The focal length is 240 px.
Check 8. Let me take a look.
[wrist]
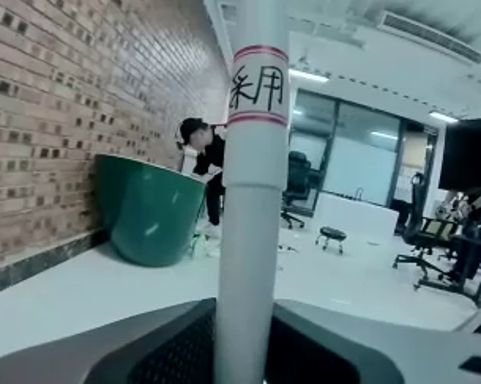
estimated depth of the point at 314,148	4.8 m
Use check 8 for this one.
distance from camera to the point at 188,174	2.9 m
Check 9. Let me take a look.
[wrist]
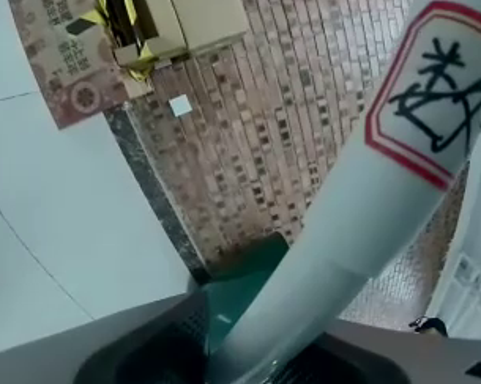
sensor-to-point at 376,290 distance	2.1 m
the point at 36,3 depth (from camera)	0.5 m
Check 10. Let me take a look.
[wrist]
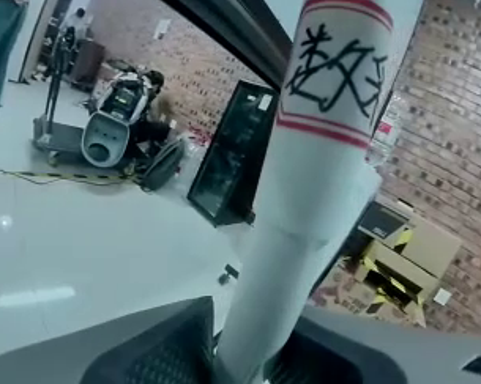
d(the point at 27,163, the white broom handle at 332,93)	1.8 m
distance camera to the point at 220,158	1.7 m
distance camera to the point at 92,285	0.8 m
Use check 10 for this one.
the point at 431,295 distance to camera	1.2 m
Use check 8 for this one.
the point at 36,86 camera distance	0.7 m
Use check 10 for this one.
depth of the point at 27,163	1.2 m
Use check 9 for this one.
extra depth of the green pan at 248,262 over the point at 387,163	1.3 m
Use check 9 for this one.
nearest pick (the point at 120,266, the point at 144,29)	the point at 144,29
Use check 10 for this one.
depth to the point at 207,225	1.7 m
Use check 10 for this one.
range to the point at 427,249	1.0 m
